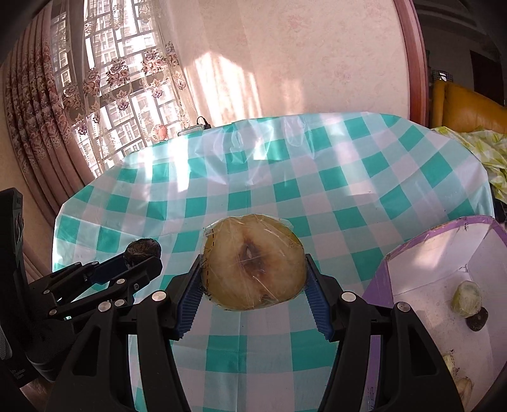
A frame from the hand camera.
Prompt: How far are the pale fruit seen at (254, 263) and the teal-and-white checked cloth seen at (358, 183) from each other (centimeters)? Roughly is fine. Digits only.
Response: 38

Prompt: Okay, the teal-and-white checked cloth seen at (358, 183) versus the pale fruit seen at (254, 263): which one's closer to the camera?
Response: pale fruit

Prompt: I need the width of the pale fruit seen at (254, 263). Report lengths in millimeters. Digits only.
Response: 58

